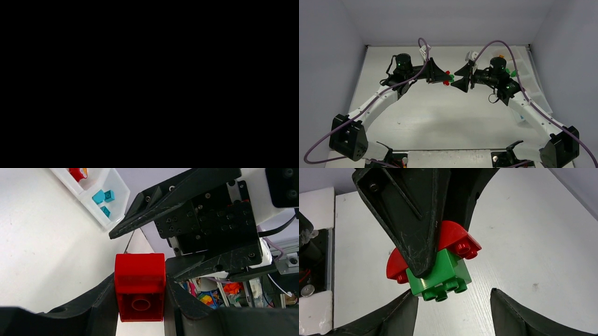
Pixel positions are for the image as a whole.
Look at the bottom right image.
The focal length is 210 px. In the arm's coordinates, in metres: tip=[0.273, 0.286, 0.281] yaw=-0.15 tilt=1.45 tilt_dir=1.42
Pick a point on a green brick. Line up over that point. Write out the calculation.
Green brick: at (439, 276)
Spot straight below the gripper: (453, 292)
Offset right in the image ≈ -0.008 m
Offset up in the image ≈ -0.003 m
Image right, in the arm's axes = (cos(yaw), sin(yaw)) = (cos(-0.15), sin(-0.15)) = (0.989, -0.149)
Image up, in the arm's axes = (-sin(yaw), cos(yaw)) = (0.149, 0.989)
Move = offset right × image right + offset up × image up = -0.008 × (0.989, -0.149) + (-0.003) × (0.149, 0.989) = (-0.008, -0.002) m
Goal = tip + move = (0.273, 0.286) + (-0.008, -0.002) = (0.265, 0.284) m
Distance to move = √((-0.008)² + (-0.002)²) = 0.008 m
Lined up before moving (within 0.02 m)? 0.008 < 0.02, so yes
